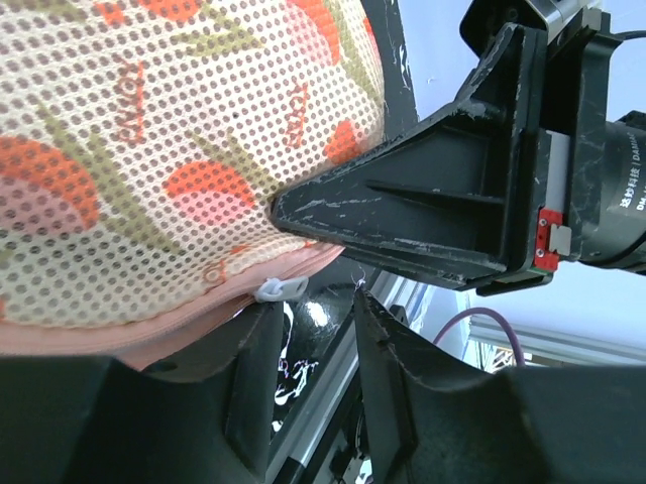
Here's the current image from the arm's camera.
The left-right offset of the bag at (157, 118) with respect to the end effector is 4.6 centimetres left.
In camera coordinates, the bag has a depth of 11.3 centimetres.
